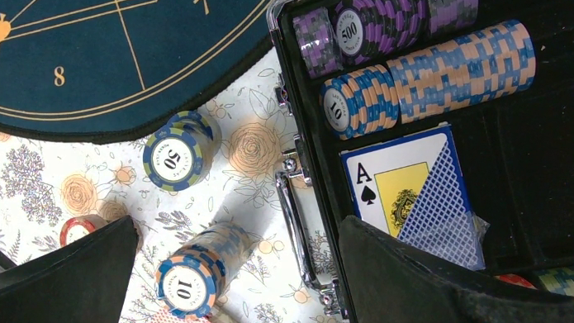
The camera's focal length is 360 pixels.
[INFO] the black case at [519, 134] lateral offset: Right by 0.17 m
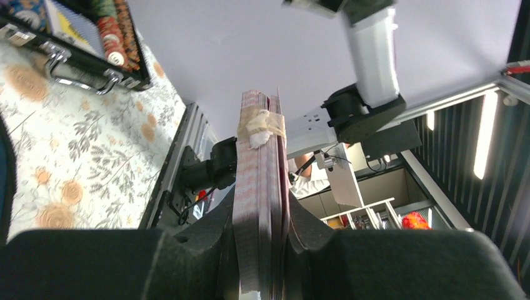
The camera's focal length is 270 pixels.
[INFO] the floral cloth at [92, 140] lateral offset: Left by 0.25 m
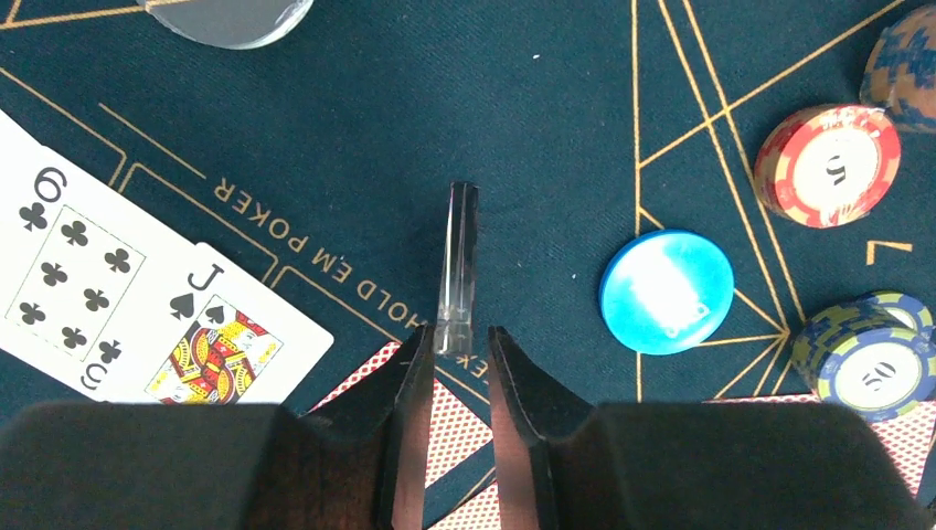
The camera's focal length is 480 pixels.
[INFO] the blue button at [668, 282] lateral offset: Right by 0.08 m
